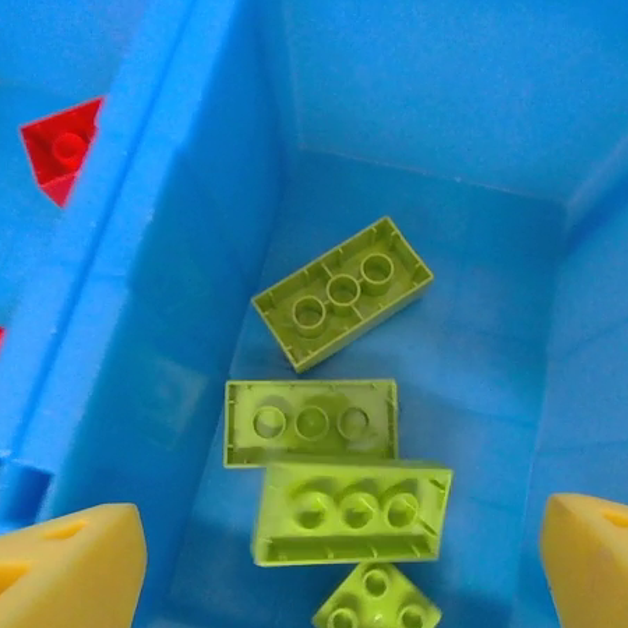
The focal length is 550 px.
[INFO] claw alignment to the blue tray at <567, 143>: 8.7 cm to the right, 4.5 cm up
[INFO] fingers to the blue tray at <567, 143> forward along the gripper's pointing direction: 14.5 cm
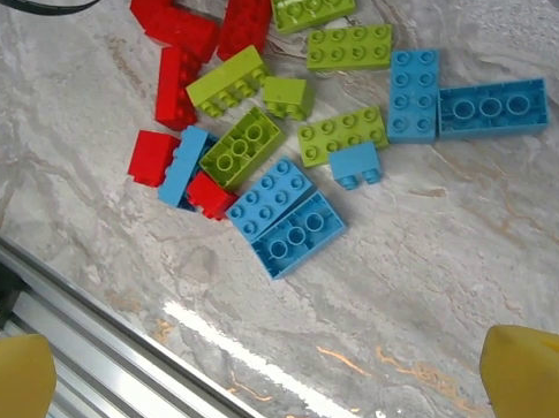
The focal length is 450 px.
[INFO] fingers to the blue brick at <499, 108> forward along the gripper's pointing direction: 21.0 cm
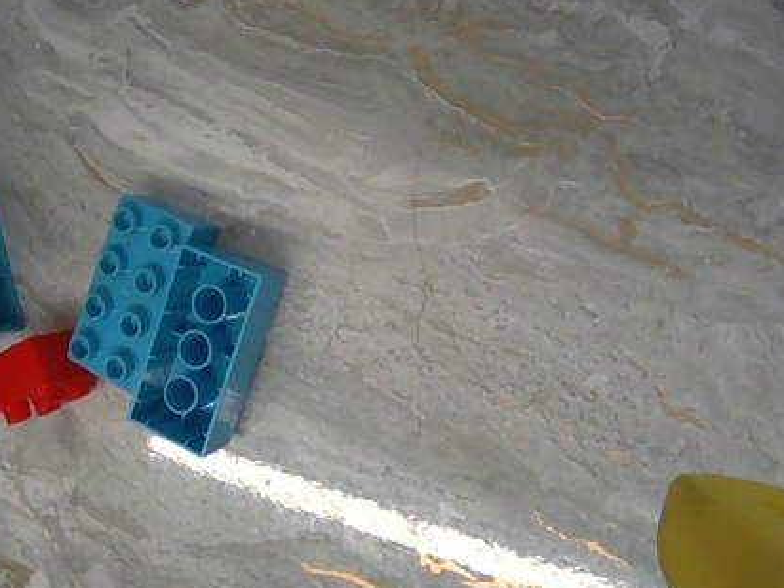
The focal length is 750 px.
[INFO] fingers to the small red lego at <29, 379> forward along the gripper's pointing direction: 14.5 cm
